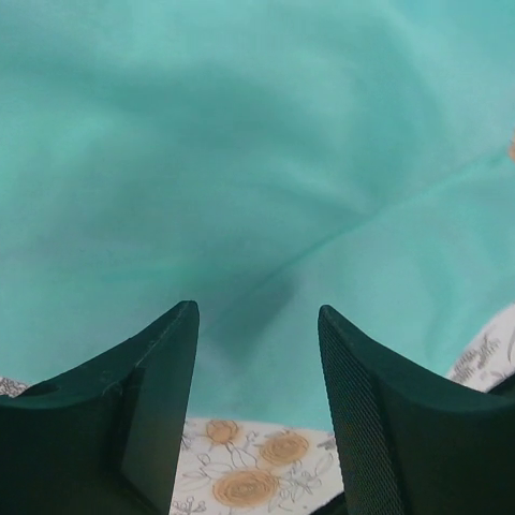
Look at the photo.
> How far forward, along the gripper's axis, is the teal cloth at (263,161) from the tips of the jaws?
4.0 centimetres
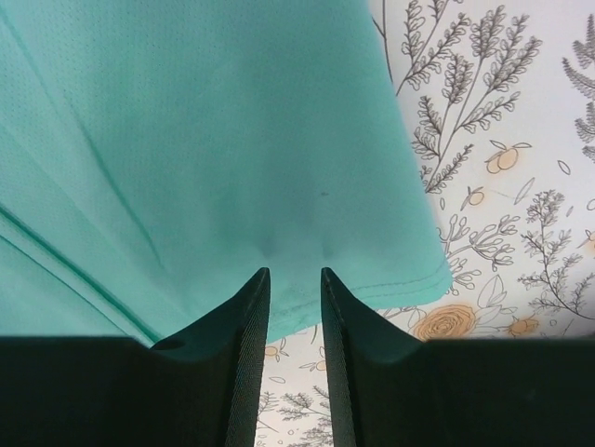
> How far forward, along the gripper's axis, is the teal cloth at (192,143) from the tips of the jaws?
2.7 centimetres
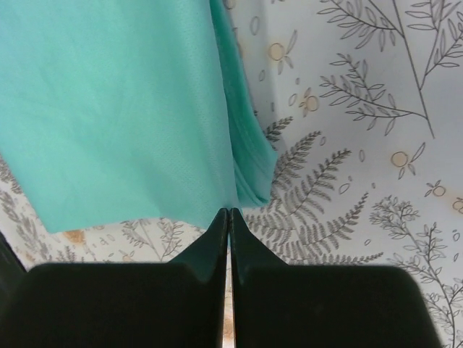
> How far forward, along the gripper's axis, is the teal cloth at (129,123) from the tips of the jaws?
6.8 centimetres
